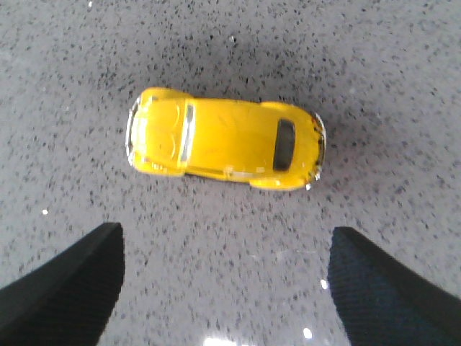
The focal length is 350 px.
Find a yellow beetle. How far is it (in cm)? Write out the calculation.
Location: (264, 144)
Edges: (220, 179), (230, 99)
Size in pixels = √((230 - 220)² + (179 - 99)²) = 81 px
Actual size ≈ 4.1 cm
Distance from the camera = focal length · actual size / size in pixels = 350 · 4.1 / 81 = 17.7 cm
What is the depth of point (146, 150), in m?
0.190
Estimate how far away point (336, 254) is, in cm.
11.1
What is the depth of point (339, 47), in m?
0.206
